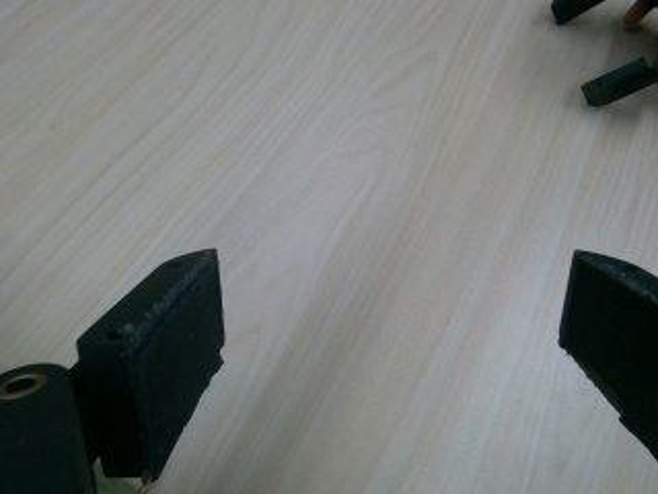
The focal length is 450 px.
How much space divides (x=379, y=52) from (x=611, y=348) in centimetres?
29.8

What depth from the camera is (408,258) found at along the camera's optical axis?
260mm

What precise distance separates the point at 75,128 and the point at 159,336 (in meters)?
0.27

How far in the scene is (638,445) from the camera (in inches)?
8.75

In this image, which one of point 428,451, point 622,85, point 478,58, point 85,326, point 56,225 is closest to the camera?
point 428,451

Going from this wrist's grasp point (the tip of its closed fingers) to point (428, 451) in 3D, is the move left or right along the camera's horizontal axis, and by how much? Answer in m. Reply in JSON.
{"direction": "right", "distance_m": 0.034}

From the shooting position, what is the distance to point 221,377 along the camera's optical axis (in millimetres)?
230

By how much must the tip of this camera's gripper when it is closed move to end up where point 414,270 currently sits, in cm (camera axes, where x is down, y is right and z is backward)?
(0.6, 3.4, -14.4)

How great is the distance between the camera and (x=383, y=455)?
0.22 m

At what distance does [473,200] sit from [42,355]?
25.5cm

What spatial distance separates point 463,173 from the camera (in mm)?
286

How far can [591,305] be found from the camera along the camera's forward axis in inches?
3.32

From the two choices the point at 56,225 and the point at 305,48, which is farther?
the point at 305,48

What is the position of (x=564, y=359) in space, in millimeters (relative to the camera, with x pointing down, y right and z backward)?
(62, 130, -239)

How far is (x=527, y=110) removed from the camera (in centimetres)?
31.1

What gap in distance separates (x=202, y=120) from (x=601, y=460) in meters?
0.30

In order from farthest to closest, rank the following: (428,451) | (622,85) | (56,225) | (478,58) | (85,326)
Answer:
(478,58) > (622,85) > (56,225) > (85,326) > (428,451)

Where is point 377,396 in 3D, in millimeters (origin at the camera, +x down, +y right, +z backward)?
(77, 25, -228)

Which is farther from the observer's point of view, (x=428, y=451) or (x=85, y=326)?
(x=85, y=326)

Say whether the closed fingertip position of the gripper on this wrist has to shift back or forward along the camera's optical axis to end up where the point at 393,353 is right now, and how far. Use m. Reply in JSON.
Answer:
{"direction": "forward", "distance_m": 0.124}

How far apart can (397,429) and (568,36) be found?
0.33m

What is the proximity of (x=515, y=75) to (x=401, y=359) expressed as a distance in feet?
0.76

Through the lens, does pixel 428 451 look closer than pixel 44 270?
Yes

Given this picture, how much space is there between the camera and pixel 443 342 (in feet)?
0.79

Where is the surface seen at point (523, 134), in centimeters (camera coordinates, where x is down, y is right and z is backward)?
(-7.8, 13.5, -30.2)

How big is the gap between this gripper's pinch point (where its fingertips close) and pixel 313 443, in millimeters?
140

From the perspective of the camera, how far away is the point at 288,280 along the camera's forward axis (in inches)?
9.92
